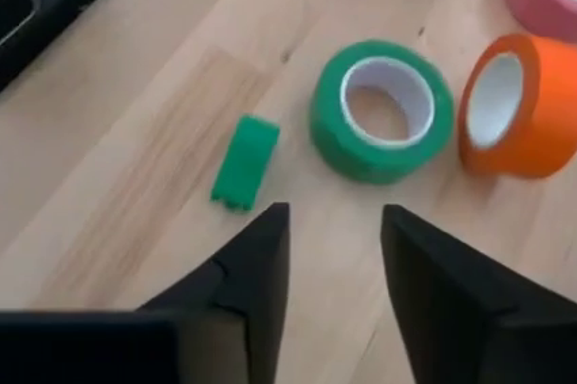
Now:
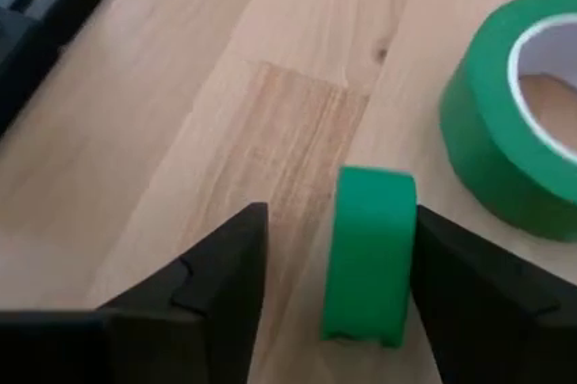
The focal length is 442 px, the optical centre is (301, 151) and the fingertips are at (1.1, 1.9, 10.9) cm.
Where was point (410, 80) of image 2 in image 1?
[299, 77]
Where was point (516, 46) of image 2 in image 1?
[350, 70]
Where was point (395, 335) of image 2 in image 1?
[249, 204]
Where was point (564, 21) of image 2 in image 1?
[380, 60]
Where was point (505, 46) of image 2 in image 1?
[344, 70]
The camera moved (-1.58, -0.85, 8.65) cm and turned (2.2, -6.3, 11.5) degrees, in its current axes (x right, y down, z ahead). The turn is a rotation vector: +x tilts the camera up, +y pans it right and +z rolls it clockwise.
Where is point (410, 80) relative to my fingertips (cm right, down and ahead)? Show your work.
Same point in image 1: (299, 77)
Lens distortion: small
Corrected for the turn = (299, 77) rotated by (-2.2, 6.3, -11.5) degrees = (334, 91)
Shift in x = 334 - 410 = -76 px
Pixels from centre = 334 - 301 = 33 px
Depth = (focal length * move right - pixels from centre * move ahead) / shift = (442 * (-1.58) - 33 * 8.65) / (-76) = (-698.36 - 285.45) / (-76) = -983.81 / (-76) = 12.9 cm
Right of the camera = (x - centre x) * depth / focal length = (410 - 301) * 12.9 / 442 = 3.2 cm
Down from the camera = (y - centre y) * depth / focal length = (80 - 151) * 12.9 / 442 = -2.1 cm
From the fingertips = (right, down, depth) - fingertips = (3.2, -2.1, 12.9) - (1.1, 1.9, 10.9) = (2.1, -4.0, 2.0) cm
Between the fingers? no
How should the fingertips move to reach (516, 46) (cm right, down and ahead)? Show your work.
Same point in image 1: (350, 70)
Lens distortion: small
Corrected for the turn = (350, 70) rotated by (-2.2, 6.3, -11.5) degrees = (383, 73)
Shift in x = 383 - 516 = -133 px
Pixels from centre = 383 - 301 = 82 px
Depth = (focal length * move right - pixels from centre * move ahead) / shift = (442 * (-1.58) - 82 * 8.65) / (-133) = (-698.36 - 709.3) / (-133) = -1407.66 / (-133) = 10.6 cm
Right of the camera = (x - centre x) * depth / focal length = (516 - 301) * 10.6 / 442 = 5.2 cm
Down from the camera = (y - centre y) * depth / focal length = (46 - 151) * 10.6 / 442 = -2.5 cm
From the fingertips = (right, down, depth) - fingertips = (5.2, -2.5, 10.6) - (1.1, 1.9, 10.9) = (4.1, -4.4, -0.3) cm
Between the fingers? no
